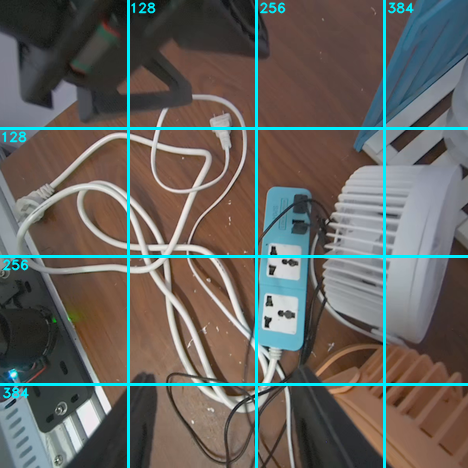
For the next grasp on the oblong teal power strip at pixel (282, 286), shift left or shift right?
Right.
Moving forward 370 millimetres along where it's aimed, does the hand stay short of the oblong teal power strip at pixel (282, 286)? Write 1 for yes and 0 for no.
0
